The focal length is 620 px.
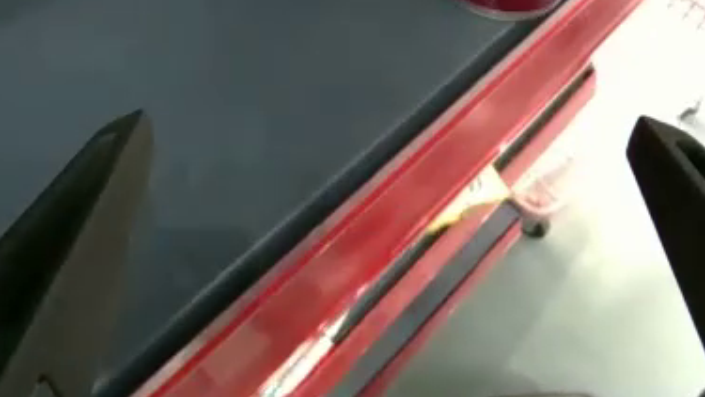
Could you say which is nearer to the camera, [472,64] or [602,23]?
[472,64]

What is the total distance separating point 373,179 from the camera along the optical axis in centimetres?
21.9

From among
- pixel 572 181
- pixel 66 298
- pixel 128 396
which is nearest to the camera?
pixel 66 298

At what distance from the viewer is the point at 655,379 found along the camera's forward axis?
119.9 centimetres

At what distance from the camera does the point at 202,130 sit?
0.222m

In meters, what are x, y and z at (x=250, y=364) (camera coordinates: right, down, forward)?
(-0.034, 0.055, 0.207)

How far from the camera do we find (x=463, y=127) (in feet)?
0.809

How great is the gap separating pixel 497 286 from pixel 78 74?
1072 millimetres

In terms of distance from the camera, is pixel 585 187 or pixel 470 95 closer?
pixel 470 95

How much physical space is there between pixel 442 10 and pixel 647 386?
3.778ft

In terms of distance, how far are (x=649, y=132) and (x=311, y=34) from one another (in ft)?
0.515

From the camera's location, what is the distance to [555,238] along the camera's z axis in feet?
4.183

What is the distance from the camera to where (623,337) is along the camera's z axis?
122.1 centimetres

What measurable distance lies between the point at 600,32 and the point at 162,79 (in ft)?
0.703

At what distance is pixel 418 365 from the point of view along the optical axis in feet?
3.649

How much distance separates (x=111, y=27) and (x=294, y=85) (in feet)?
0.254

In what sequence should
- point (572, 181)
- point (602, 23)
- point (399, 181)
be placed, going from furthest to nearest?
point (572, 181), point (602, 23), point (399, 181)

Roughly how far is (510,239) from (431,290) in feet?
0.598

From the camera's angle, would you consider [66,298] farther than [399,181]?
No

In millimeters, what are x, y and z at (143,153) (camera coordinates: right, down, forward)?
(-41, -9, 119)

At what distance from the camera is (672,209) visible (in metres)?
0.112

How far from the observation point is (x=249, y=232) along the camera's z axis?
20.5 centimetres

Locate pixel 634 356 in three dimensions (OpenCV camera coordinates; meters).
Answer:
(0.544, 0.304, 1.209)
